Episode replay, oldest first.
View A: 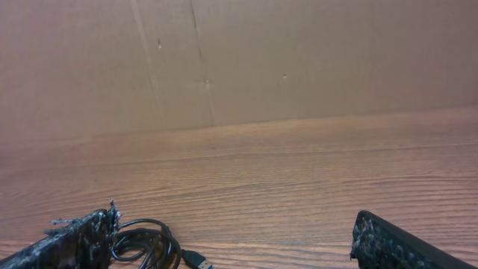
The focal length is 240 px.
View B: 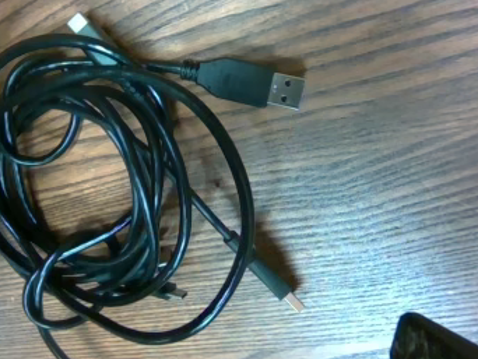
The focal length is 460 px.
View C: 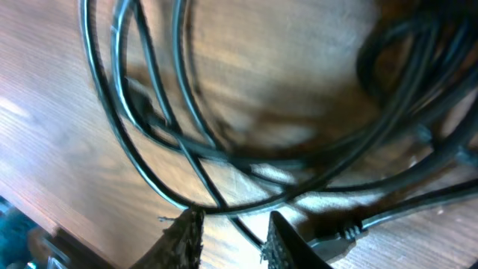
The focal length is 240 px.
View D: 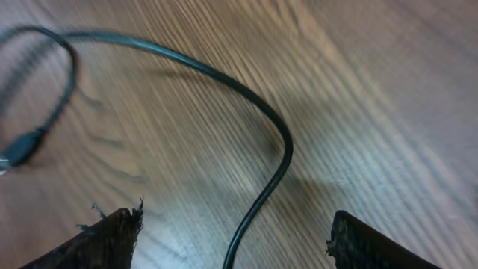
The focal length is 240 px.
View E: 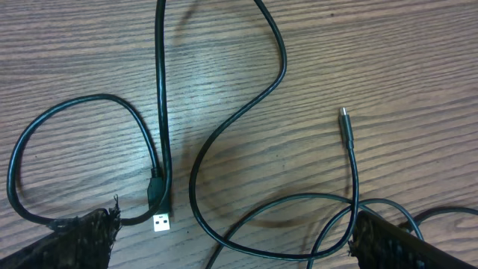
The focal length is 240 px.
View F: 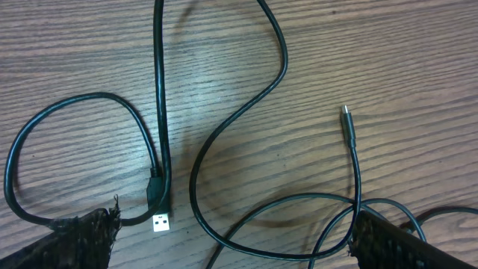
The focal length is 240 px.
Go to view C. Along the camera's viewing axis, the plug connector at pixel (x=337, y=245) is 0.10 m out.
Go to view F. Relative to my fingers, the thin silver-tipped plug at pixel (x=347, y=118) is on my right.
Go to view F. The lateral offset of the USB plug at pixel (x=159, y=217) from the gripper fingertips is 0.06 m to the left.
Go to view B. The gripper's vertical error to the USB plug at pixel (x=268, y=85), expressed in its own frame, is 0.03 m up.
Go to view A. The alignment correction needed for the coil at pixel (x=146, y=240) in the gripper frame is 0.12 m to the left and 0.19 m down.
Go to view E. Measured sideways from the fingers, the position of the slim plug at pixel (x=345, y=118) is 0.09 m to the right.
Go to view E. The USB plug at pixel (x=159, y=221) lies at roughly 0.18 m from the camera.
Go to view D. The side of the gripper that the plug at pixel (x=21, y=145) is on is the left.
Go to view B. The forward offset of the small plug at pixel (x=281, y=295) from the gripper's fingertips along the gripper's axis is 0.09 m.
